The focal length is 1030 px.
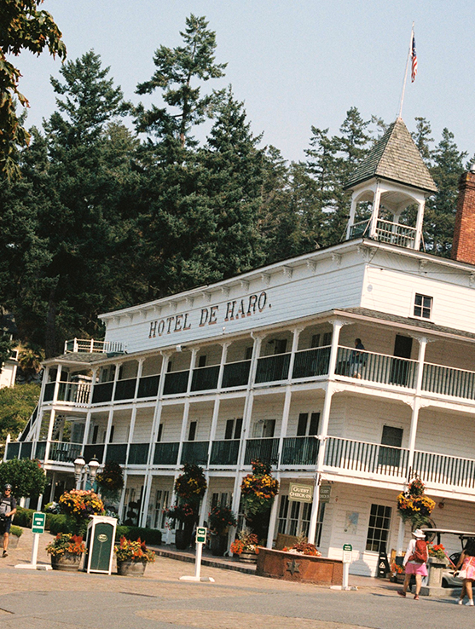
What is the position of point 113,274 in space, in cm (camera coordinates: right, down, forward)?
(-885, -290, 7431)

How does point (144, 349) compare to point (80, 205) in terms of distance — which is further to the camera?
point (80, 205)

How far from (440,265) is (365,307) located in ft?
11.7

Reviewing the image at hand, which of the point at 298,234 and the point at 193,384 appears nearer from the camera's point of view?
the point at 193,384

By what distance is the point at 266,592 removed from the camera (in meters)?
22.3

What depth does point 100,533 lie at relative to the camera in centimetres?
2395

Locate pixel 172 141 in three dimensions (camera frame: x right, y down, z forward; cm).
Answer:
(-440, -1180, 7057)

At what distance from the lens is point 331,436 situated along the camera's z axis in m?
32.9

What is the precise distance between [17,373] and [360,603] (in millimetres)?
59833

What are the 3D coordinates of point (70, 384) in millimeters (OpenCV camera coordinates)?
(-8719, 3676, 54113)

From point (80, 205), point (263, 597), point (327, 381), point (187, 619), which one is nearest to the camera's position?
point (187, 619)

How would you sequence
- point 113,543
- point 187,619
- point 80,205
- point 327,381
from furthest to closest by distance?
point 80,205
point 327,381
point 113,543
point 187,619

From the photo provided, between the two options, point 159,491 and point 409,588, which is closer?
point 409,588

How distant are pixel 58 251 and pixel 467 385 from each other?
4275 cm

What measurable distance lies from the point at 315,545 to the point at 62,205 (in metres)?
45.7

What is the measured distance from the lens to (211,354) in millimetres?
45901

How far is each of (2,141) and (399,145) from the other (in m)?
26.1

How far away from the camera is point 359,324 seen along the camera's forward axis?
117 ft

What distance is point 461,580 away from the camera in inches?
1106

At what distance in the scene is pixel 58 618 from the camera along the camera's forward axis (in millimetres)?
14481

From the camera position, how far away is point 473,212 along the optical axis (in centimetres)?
4167

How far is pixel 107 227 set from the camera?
2849 inches

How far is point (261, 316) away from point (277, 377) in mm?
4716
